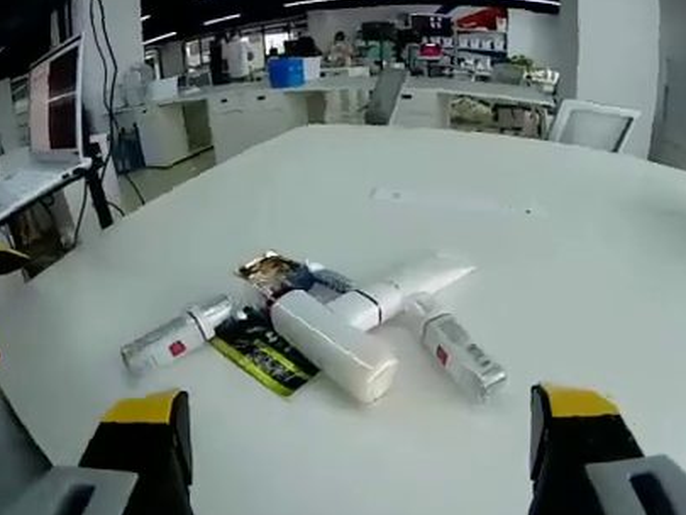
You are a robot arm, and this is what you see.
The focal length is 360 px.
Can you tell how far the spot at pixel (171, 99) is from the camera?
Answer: Roughly 300.9 centimeters.
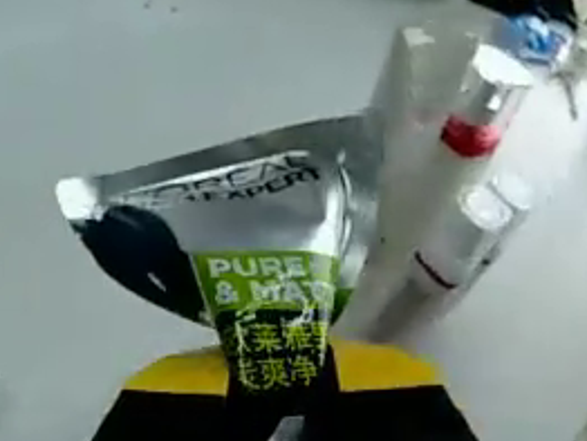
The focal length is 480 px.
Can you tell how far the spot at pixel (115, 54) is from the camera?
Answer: Roughly 43.0 centimeters.
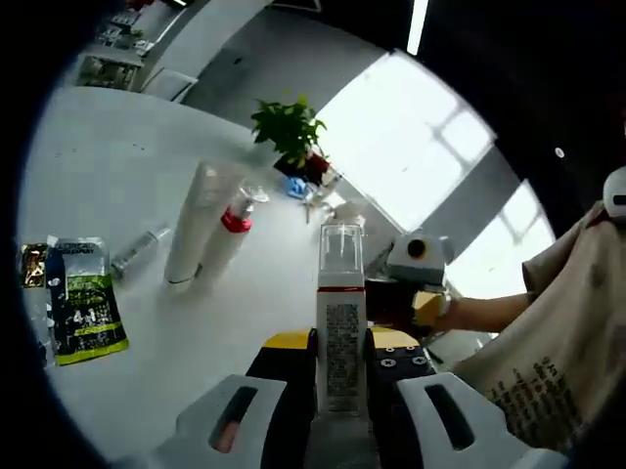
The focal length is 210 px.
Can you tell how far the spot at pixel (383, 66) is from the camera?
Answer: Roughly 174.0 centimeters.
